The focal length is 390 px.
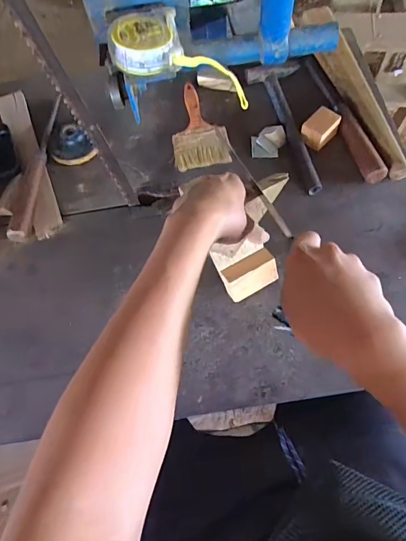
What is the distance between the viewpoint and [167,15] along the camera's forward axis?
1.208 feet

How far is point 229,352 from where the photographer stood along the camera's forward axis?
0.51 m

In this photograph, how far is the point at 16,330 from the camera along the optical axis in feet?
1.78

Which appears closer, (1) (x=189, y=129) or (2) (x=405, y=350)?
(2) (x=405, y=350)

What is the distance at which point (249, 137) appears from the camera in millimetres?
635

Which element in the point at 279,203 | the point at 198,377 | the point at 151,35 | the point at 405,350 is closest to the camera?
the point at 405,350

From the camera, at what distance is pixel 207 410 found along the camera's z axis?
482 mm

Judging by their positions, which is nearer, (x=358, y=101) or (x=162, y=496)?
(x=162, y=496)

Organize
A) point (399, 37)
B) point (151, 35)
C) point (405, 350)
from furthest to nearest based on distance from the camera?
1. point (399, 37)
2. point (151, 35)
3. point (405, 350)

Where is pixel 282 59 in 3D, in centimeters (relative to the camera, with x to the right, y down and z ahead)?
(8.3, -21.9, 40.1)

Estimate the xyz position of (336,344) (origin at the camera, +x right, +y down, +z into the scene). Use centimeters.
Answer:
(9.7, 5.4, 28.2)

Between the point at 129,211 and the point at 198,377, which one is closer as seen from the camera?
the point at 198,377

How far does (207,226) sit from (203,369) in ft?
0.74

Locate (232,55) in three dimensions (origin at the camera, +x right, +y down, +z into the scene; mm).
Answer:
(30, -221, 397)

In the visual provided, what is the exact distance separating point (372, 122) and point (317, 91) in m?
0.12

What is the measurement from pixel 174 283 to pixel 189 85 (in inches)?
20.17

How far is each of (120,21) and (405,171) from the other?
1.441 feet

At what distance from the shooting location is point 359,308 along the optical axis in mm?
278

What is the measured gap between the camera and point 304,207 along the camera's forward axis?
1.929ft

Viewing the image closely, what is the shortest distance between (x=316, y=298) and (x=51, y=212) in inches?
18.03

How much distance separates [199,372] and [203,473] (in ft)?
0.54

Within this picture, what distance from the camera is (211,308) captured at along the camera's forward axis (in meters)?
0.53

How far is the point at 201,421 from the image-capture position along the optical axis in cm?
115.3
